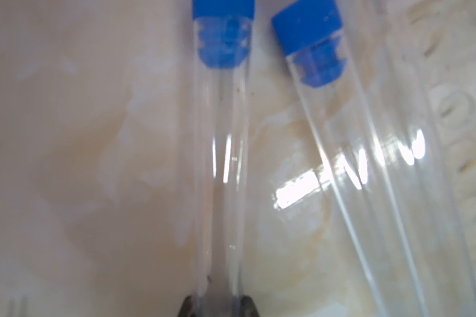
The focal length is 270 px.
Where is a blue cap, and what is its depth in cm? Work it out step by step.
Pixel: (308, 21)
Opposite edges: (297, 1), (317, 41)
Size in pixels = √((317 − 297)² + (41 − 1)²) = 45 px
True size ≈ 1.0 cm
Distance = focal length × true size ÷ size in pixels = 270 × 1.0 ÷ 45 = 6.0 cm
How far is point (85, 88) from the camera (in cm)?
7.8
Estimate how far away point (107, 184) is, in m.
0.085
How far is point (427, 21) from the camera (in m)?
0.077
